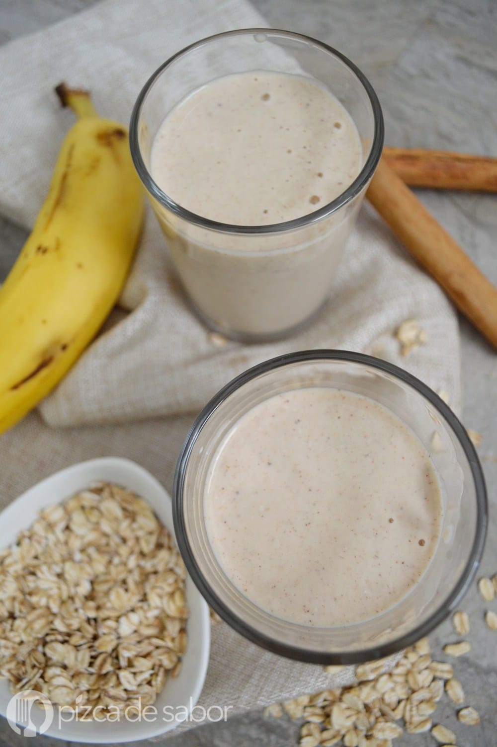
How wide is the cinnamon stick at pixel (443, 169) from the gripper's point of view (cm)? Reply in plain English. 1.4 centimetres or so.
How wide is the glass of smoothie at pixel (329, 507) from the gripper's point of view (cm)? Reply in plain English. 8.8 centimetres or so.
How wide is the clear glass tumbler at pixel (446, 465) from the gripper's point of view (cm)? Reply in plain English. 8.7 centimetres or so.
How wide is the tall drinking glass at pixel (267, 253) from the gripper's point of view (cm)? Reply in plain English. 7.0 centimetres or so.
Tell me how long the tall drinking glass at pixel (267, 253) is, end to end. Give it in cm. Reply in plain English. Around 10.0 centimetres long.
